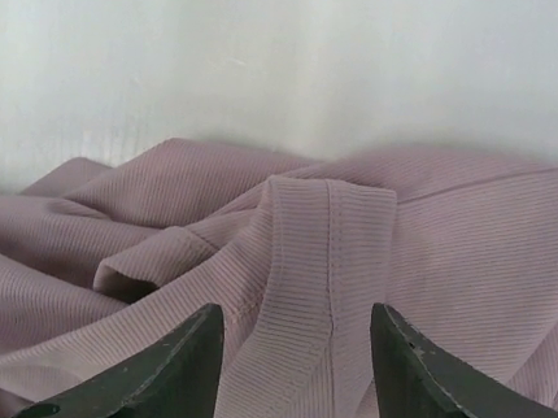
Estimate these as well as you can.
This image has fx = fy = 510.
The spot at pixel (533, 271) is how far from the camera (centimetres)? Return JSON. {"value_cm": 17.4}
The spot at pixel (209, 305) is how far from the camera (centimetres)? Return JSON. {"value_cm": 14.0}
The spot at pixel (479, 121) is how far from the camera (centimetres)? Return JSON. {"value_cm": 20.6}
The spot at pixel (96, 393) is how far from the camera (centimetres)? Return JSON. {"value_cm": 8.2}
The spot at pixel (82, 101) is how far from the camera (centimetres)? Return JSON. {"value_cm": 24.1}
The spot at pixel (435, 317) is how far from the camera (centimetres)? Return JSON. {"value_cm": 18.4}
